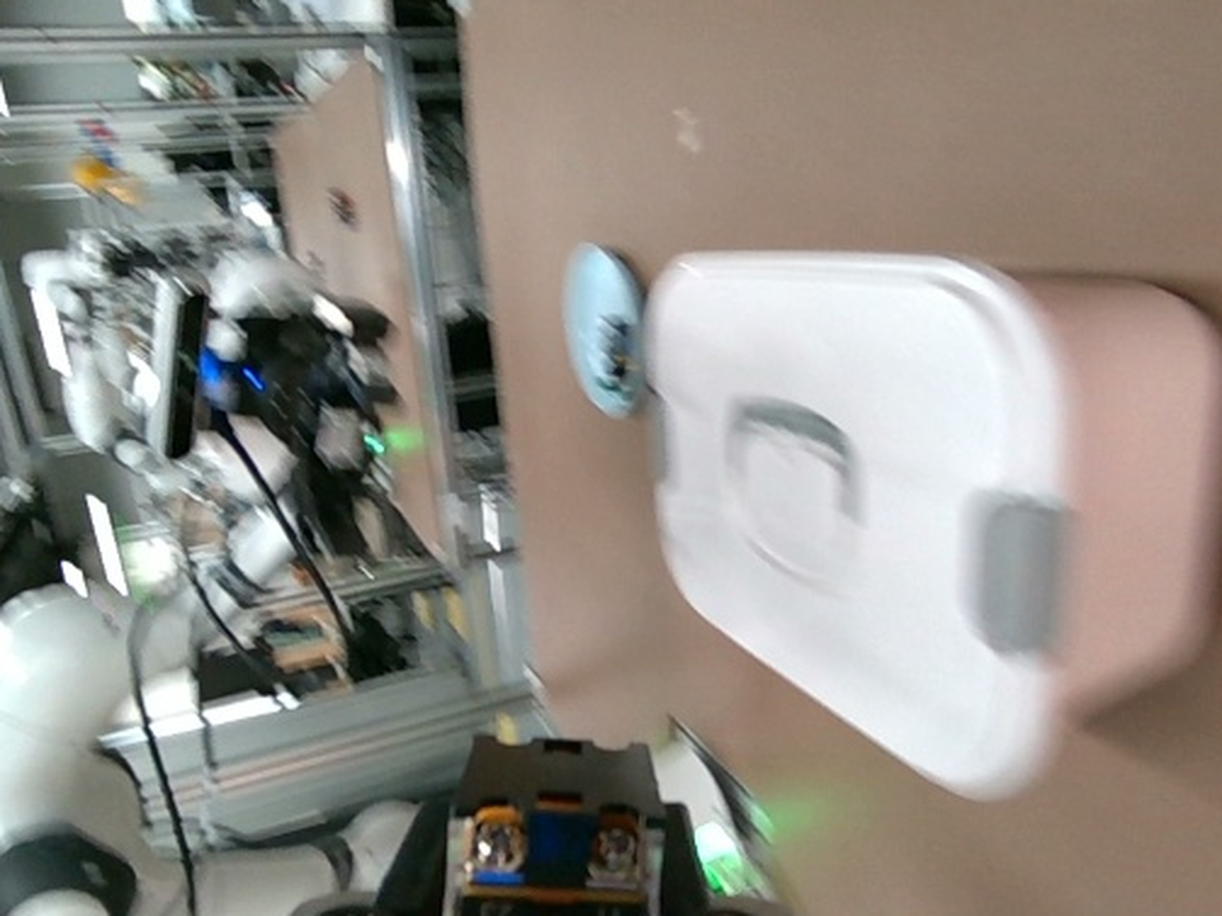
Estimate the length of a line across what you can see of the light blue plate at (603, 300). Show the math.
Real size ≈ 18.6 cm
Edges: (602, 248), (606, 413)
Apparent size = √((606 − 602)² + (413 − 248)²) = 165 px
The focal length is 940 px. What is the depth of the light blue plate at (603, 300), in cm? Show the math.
Depth = focal length × real size ÷ apparent size = 940 × 18.6 ÷ 165 = 106.0 cm
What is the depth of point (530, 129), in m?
1.19
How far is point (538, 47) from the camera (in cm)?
112.4
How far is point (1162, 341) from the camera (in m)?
0.40
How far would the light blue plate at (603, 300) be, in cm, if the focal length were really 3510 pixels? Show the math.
Depth = focal length × real size ÷ apparent size = 3510 × 18.6 ÷ 165 = 395.7 cm
